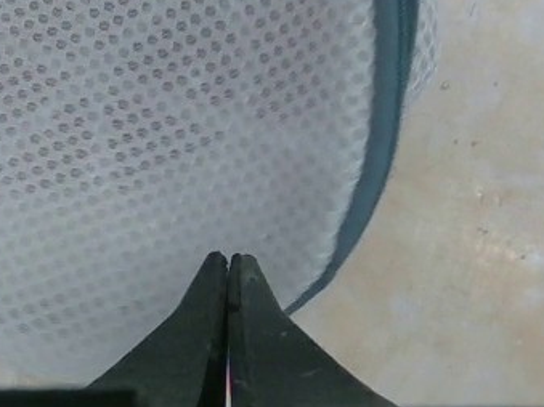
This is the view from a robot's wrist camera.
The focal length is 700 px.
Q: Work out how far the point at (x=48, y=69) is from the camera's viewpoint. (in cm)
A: 17.2 centimeters
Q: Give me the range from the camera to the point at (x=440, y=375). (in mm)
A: 250 millimeters
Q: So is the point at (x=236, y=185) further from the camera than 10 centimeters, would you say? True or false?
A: true
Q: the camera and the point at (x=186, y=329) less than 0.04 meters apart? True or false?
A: false
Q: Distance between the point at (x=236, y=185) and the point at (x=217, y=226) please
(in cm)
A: 1.1 centimeters
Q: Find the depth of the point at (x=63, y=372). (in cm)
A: 17.5 centimeters
